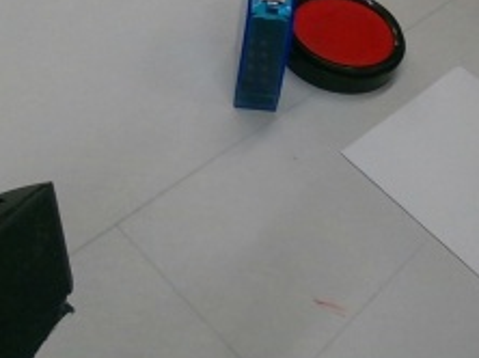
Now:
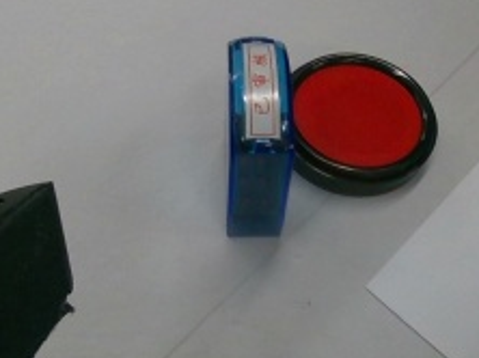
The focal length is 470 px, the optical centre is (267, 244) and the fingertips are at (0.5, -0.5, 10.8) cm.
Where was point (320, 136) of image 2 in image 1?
[313, 41]
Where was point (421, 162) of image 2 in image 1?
[391, 69]
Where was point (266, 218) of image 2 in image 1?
[265, 92]
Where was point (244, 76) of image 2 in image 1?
out of view
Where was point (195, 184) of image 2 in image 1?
[210, 69]
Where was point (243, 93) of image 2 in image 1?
out of view
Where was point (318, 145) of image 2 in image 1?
[311, 46]
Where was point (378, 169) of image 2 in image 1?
[358, 68]
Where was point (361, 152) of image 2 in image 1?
[345, 55]
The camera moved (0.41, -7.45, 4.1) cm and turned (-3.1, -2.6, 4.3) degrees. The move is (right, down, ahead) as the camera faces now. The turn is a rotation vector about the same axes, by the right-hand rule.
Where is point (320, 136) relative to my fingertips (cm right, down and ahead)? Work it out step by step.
In image 1: (313, 41)
Lens distortion: small
With the camera's turn undone = (313, 41) rotated by (3.1, 2.6, -4.3) degrees = (319, 5)
Shift in y = 5 − 136 = -131 px
Pixels from centre = 5 − 244 = -239 px
Depth = (focal length × move down − pixels from centre × move ahead) ÷ shift = (470 × (-7.45) − (-239) × 4.1) ÷ (-131) = (-3501.5 − (-979.9)) ÷ (-131) = -2521.6 ÷ (-131) = 19.2 cm
Right of the camera = (x − centre x) × depth ÷ focal length = (320 − 267) × 19.2 ÷ 470 = 2.2 cm
Down from the camera = (y − centre y) × depth ÷ focal length = (136 − 244) × 19.2 ÷ 470 = -4.4 cm
Offset = (right, down, depth) − fingertips = (2.2, -4.4, 19.2) − (0.5, -0.5, 10.8) = (1.7, -3.9, 8.4) cm
Between the fingers? no
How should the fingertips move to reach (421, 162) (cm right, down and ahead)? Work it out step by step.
In image 1: (391, 69)
Lens distortion: small
With the camera's turn undone = (391, 69) rotated by (3.1, 2.6, -4.3) degrees = (402, 27)
Shift in y = 27 − 162 = -135 px
Pixels from centre = 27 − 244 = -217 px
Depth = (focal length × move down − pixels from centre × move ahead) ÷ shift = (470 × (-7.45) − (-217) × 4.1) ÷ (-135) = (-3501.5 − (-889.7)) ÷ (-135) = -2611.8 ÷ (-135) = 19.3 cm
Right of the camera = (x − centre x) × depth ÷ focal length = (421 − 267) × 19.3 ÷ 470 = 6.3 cm
Down from the camera = (y − centre y) × depth ÷ focal length = (162 − 244) × 19.3 ÷ 470 = -3.4 cm
Offset = (right, down, depth) − fingertips = (6.3, -3.4, 19.3) − (0.5, -0.5, 10.8) = (5.8, -2.9, 8.5) cm
Between the fingers? no
